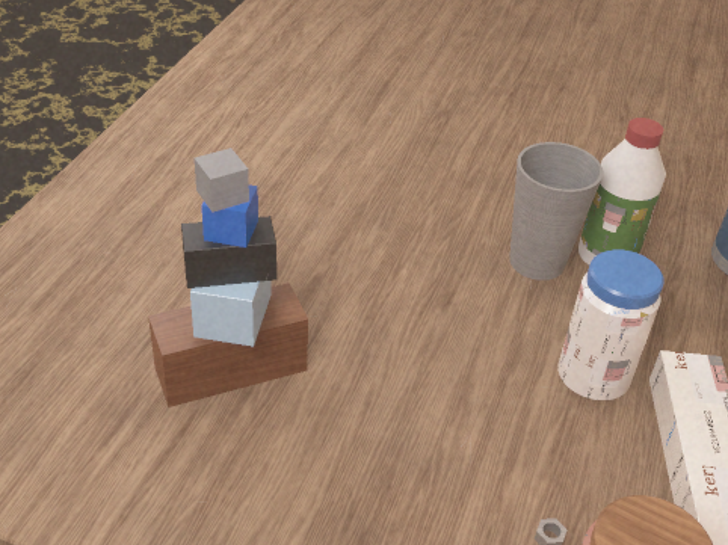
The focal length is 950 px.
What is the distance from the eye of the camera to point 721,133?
110.5 cm

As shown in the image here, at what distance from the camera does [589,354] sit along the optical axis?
750 millimetres

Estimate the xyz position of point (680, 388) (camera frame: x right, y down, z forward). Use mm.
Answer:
(249, 91, 750)

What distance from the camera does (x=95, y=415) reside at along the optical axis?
2.430 feet

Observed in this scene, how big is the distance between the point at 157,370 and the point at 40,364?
10.2 centimetres

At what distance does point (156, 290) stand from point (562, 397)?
0.369m

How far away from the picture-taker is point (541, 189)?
2.680 ft

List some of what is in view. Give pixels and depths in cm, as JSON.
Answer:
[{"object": "block", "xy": [228, 258], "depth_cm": 68.6}]

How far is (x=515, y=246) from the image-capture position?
0.885 meters

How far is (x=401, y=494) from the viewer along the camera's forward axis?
0.704 metres

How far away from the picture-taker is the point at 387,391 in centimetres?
77.8

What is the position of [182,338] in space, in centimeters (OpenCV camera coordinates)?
(-14.0, 5.1, 72.5)

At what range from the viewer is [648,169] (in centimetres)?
83.8
